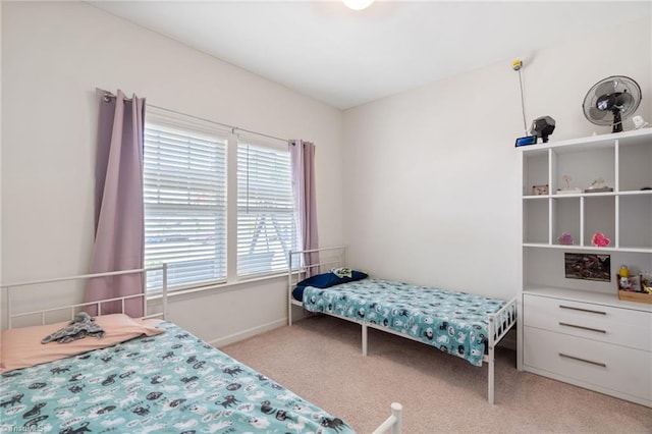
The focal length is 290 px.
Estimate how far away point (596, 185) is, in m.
2.282
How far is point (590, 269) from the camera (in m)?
2.396
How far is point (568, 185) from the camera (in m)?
2.352
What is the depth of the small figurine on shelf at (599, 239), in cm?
213.1
